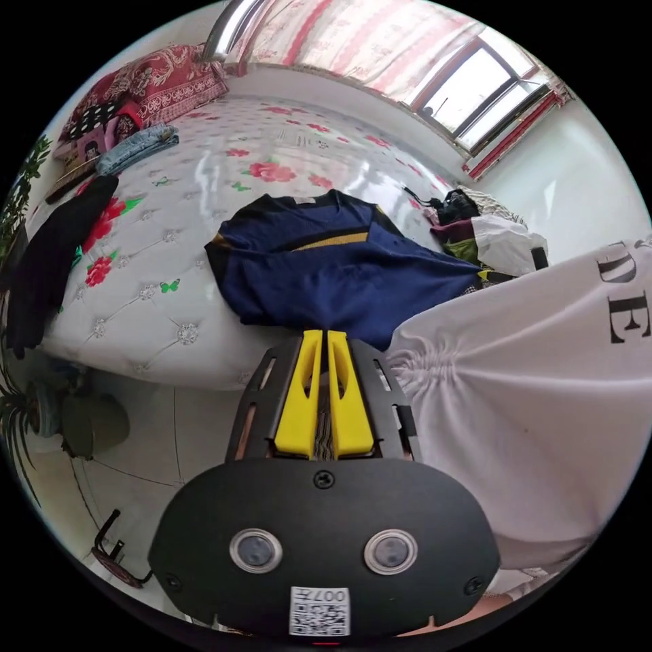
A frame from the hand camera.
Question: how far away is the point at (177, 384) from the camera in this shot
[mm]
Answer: The point at (177, 384) sits about 283 millimeters away.

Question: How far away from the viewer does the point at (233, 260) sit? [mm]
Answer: The point at (233, 260) sits about 325 millimeters away.

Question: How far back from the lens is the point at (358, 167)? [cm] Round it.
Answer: The point at (358, 167) sits about 73 centimeters away.

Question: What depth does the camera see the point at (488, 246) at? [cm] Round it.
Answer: Approximately 54 centimeters.

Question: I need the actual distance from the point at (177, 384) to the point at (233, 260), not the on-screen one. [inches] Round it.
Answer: That's roughly 10 inches.

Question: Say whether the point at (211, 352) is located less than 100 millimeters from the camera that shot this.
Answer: no

